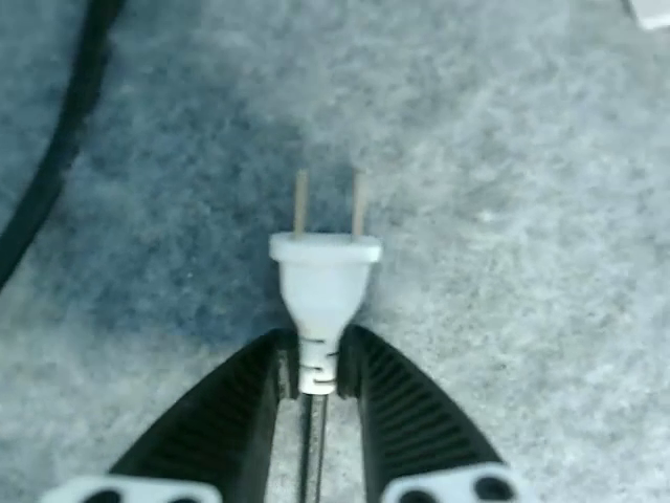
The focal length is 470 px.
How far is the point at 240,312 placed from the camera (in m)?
0.114

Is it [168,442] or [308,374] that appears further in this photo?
[308,374]

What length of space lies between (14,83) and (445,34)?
0.091m

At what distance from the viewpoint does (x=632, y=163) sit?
0.364ft

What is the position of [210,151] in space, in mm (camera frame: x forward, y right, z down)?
(104, -30, -22)

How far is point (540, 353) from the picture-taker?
12.1cm

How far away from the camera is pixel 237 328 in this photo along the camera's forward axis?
115 millimetres

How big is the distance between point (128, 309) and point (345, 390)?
2.16 inches

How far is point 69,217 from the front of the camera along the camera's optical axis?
106 mm

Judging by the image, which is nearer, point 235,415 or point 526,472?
point 235,415

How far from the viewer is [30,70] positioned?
0.098 meters

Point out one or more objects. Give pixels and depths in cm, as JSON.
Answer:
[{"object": "white two-prong plug", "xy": [321, 268], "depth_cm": 10.0}]

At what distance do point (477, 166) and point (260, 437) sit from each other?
75mm

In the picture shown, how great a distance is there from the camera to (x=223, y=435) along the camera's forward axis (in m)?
0.087

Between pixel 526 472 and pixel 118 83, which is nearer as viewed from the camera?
pixel 118 83

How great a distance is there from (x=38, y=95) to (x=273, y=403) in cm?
8.3

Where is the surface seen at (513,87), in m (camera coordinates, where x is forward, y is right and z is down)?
(0.105, 0.037, -0.036)

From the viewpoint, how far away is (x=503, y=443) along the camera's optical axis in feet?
0.417
